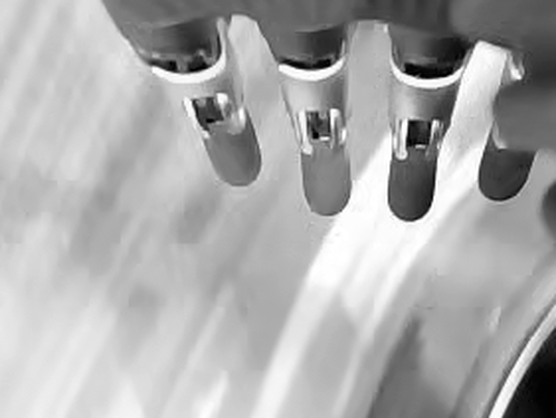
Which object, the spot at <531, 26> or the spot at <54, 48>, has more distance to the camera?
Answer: The spot at <54, 48>.
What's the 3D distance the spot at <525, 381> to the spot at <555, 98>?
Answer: 195 millimetres.
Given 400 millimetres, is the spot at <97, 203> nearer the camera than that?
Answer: No.
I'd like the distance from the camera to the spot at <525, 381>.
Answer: 239 millimetres.
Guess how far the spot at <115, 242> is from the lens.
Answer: 513 millimetres.
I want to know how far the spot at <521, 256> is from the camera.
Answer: 252 millimetres.
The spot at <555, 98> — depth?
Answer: 76 millimetres.
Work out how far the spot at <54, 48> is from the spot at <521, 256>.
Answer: 360 millimetres.
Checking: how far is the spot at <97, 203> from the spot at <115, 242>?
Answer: 32 millimetres.
